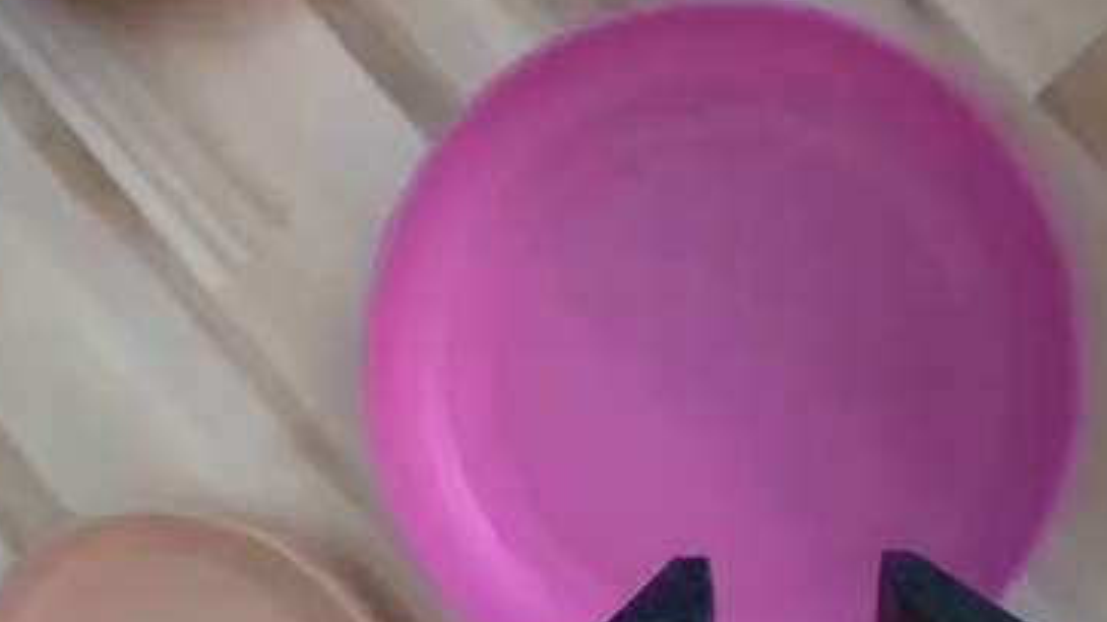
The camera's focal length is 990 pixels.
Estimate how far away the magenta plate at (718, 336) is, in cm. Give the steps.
True span ≈ 19.7 cm
Opposite edges: (383, 245), (1068, 466)
Apparent span = sqrt((1068 - 383)^2 + (466 - 245)^2) = 720 px
Distance = focal length * true span / apparent span = 990 * 19.7 / 720 = 27.1 cm
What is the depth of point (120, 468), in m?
0.335
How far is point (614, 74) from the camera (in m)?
0.274
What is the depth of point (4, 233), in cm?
33.9
